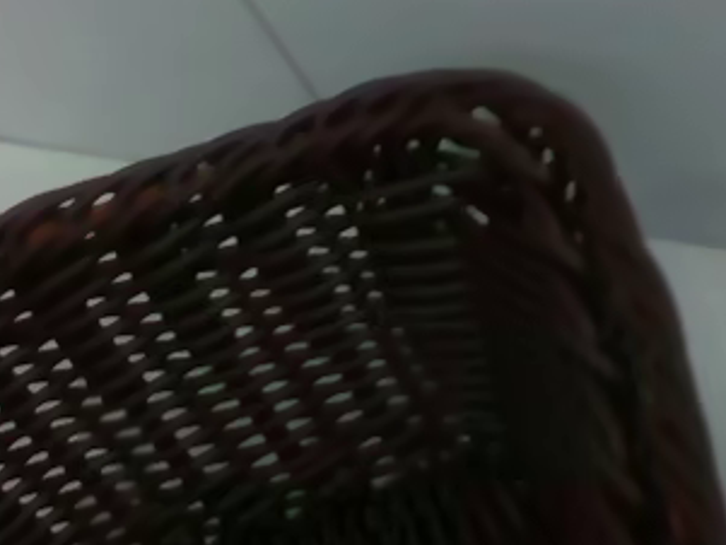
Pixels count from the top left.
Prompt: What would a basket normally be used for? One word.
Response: Storage

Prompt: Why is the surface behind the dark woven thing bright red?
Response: It isn't red, it's pale grey.

Prompt: Estimate how far from the lens the basket at (261, 510) is. [centimetres] Just the number.
Response: 36

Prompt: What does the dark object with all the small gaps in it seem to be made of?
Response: It seems to be made of woven wicker or rattan-like strands.

